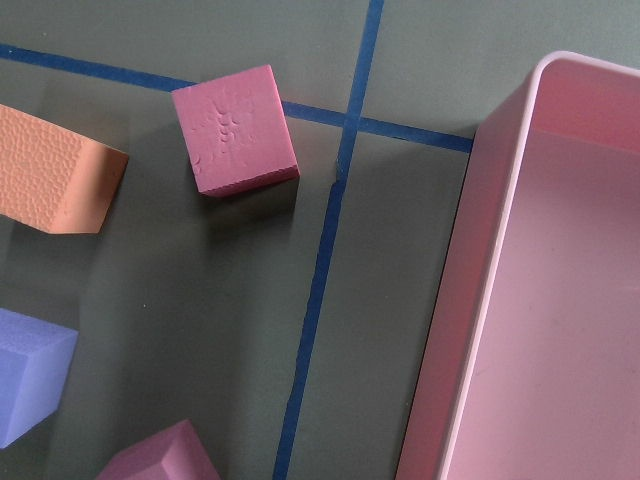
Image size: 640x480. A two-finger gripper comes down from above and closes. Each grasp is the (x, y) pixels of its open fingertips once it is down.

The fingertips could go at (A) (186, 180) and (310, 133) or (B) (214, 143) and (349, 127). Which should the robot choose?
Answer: A

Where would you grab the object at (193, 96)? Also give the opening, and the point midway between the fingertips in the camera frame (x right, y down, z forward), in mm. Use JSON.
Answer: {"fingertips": [[182, 155], [304, 121]], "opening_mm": 82, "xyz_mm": [-50, -65, 300]}

